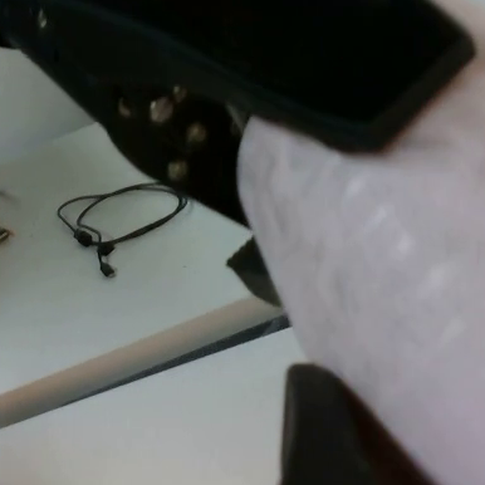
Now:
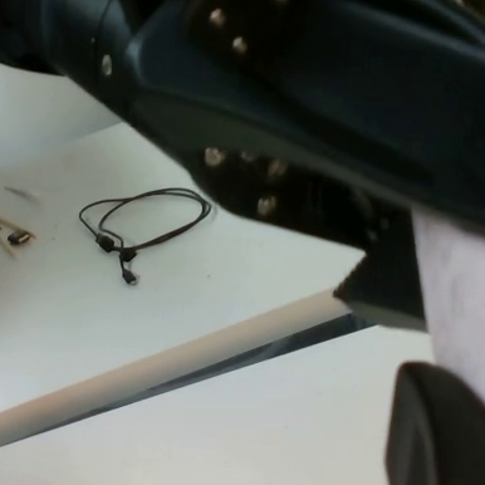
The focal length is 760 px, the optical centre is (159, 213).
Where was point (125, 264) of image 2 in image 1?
[102, 258]
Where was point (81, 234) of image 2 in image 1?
[59, 230]
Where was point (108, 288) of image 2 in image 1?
[86, 282]
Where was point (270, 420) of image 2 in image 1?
[243, 401]
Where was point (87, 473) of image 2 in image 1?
[64, 458]
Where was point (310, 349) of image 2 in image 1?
[283, 333]
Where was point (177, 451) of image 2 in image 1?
[153, 434]
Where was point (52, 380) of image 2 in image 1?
[30, 371]
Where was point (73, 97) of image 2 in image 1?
[50, 98]
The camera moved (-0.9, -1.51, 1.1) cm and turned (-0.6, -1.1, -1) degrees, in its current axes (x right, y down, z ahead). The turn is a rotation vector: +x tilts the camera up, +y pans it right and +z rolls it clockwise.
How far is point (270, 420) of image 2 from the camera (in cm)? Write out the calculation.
Same point in image 1: (243, 401)
Lens distortion: small
Without the rotation = (243, 401) rotated by (0.6, 1.1, 1) degrees = (254, 395)
Parallax in y = 395 - 420 = -25 px
Pixels from centre = 395 - 213 = 182 px
Depth = (focal length * move down - pixels from centre * move ahead) / parallax = (760 * (-1.51) - 182 * 1.1) / (-25) = (-1147.6 - 200.2) / (-25) = -1347.8 / (-25) = 53.9 cm
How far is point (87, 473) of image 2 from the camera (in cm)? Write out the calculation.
Same point in image 1: (64, 458)
Lens distortion: small
Without the rotation = (64, 458) rotated by (0.6, 1.1, 1) degrees = (75, 447)
Parallax in y = 447 - 473 = -26 px
Pixels from centre = 447 - 213 = 234 px
Depth = (focal length * move down - pixels from centre * move ahead) / parallax = (760 * (-1.51) - 234 * 1.1) / (-26) = (-1147.6 - 257.4) / (-26) = -1405 / (-26) = 54.0 cm
